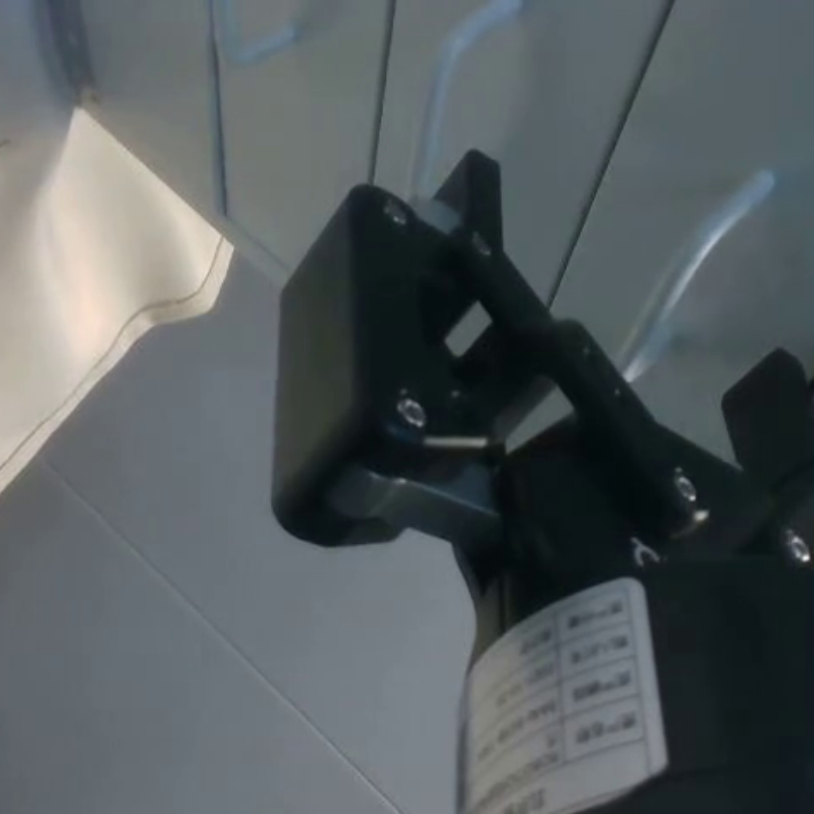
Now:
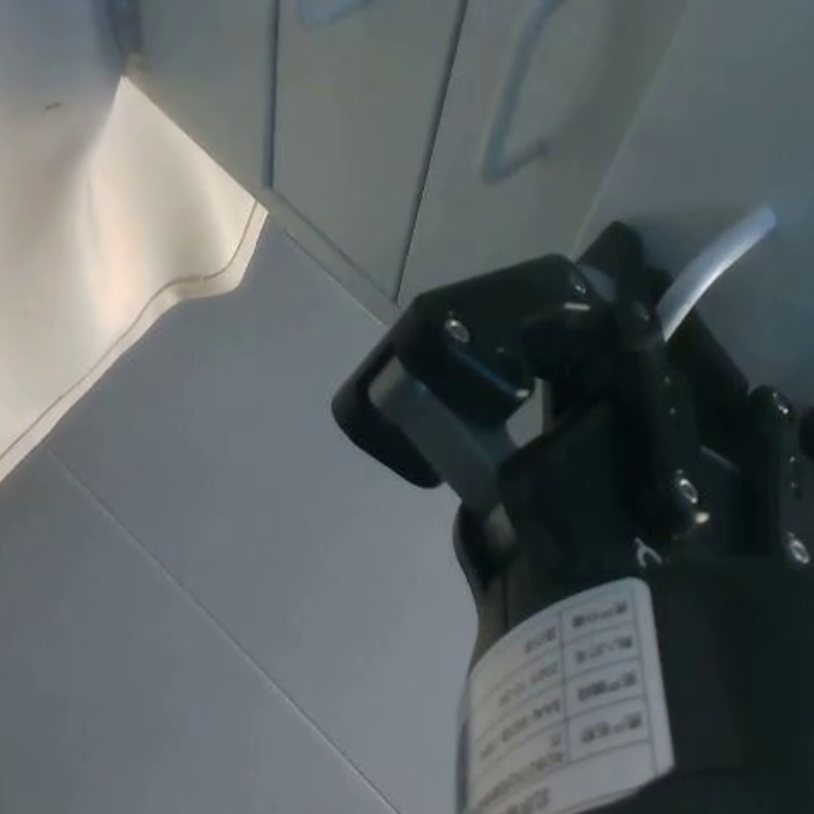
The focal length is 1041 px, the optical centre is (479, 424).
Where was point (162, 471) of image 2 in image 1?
[161, 484]
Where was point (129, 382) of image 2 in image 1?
[126, 396]
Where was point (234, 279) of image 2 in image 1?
[207, 301]
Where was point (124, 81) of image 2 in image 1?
[78, 113]
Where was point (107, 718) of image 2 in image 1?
[113, 732]
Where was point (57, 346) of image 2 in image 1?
[29, 376]
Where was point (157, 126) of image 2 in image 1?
[116, 155]
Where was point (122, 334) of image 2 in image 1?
[97, 360]
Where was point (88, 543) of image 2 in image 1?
[89, 558]
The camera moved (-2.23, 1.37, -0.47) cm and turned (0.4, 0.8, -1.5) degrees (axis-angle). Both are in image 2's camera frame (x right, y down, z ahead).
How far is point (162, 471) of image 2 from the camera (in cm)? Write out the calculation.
In image 1: (161, 484)
Lens distortion: small
Corrected for the turn = (161, 484) rotated by (-0.4, -0.8, 1.5) degrees = (143, 483)
Shift in x = 143 − 162 = -19 px
Pixels from centre = 143 − 479 = -336 px
Depth = (focal length × move right − pixels from centre × move ahead) ÷ shift = (1041 × (-2.23) − (-336) × (-0.47)) ÷ (-19) = (-2321.43 − 157.92) ÷ (-19) = -2479.35 ÷ (-19) = 130.5 cm
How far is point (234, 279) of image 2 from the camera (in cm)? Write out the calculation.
In image 1: (207, 301)
Lens distortion: small
Corrected for the turn = (207, 301) rotated by (-0.4, -0.8, 1.5) degrees = (195, 301)
Shift in x = 195 − 234 = -39 px
Pixels from centre = 195 − 479 = -284 px
Depth = (focal length × move right − pixels from centre × move ahead) ÷ shift = (1041 × (-2.23) − (-284) × (-0.47)) ÷ (-39) = (-2321.43 − 133.48) ÷ (-39) = -2454.91 ÷ (-39) = 62.9 cm
